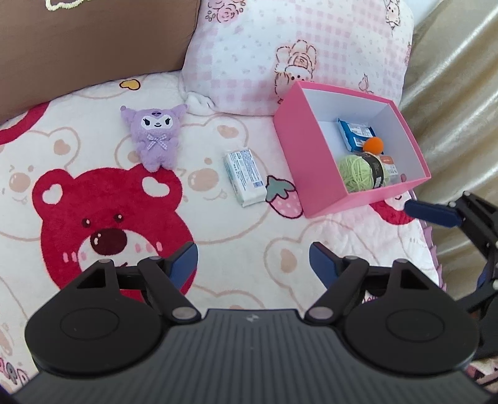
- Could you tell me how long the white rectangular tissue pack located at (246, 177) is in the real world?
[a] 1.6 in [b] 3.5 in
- b
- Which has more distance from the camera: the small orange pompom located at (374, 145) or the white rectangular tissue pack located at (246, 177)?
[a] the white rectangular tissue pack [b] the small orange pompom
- b
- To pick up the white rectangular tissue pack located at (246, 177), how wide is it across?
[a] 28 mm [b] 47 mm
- b
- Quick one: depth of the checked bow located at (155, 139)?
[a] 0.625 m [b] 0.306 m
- b
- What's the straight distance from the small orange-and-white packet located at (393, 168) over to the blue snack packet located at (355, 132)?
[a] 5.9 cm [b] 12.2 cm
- b
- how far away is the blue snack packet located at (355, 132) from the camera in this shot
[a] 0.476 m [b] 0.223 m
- a
